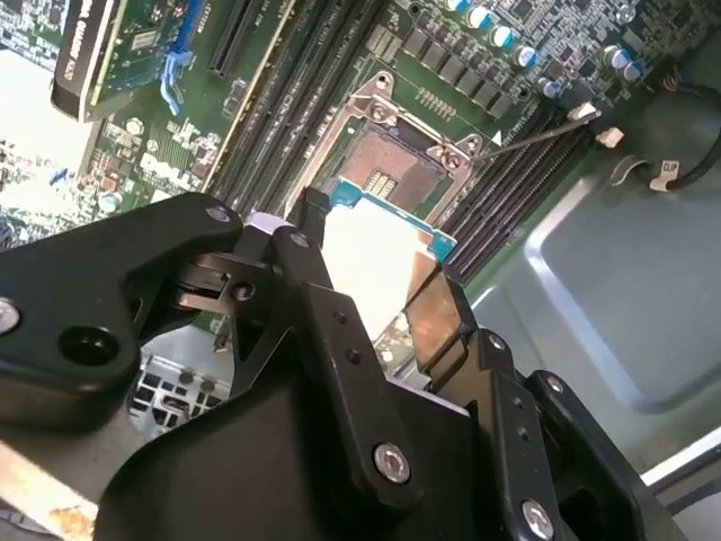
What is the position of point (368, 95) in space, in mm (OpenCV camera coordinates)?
(4, -84, 213)

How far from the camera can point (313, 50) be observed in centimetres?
20.2

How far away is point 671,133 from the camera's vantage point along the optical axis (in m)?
0.202

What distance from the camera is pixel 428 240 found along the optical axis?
5.75 inches

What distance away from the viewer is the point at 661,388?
159mm

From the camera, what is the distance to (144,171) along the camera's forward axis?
9.14 inches

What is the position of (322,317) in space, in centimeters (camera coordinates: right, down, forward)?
(-0.7, 0.9, 8.3)

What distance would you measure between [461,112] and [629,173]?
89 mm

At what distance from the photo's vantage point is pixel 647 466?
14.8cm

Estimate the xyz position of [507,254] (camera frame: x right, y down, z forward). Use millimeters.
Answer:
(88, -9, 265)

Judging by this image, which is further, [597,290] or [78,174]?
[78,174]

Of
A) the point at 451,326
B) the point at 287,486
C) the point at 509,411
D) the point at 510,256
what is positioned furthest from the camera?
the point at 510,256

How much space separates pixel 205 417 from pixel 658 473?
14.3cm

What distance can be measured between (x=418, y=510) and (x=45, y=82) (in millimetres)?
238

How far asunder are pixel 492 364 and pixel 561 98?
15.7 centimetres

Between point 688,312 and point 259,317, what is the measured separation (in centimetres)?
15.8

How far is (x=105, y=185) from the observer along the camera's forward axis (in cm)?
23.1

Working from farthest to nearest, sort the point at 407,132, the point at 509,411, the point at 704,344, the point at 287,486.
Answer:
the point at 407,132 → the point at 704,344 → the point at 509,411 → the point at 287,486

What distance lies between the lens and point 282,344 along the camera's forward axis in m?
0.090

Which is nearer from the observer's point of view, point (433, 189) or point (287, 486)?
point (287, 486)

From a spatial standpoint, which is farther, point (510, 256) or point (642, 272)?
point (510, 256)

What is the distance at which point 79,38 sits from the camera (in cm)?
13.7

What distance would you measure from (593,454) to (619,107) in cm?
19.3
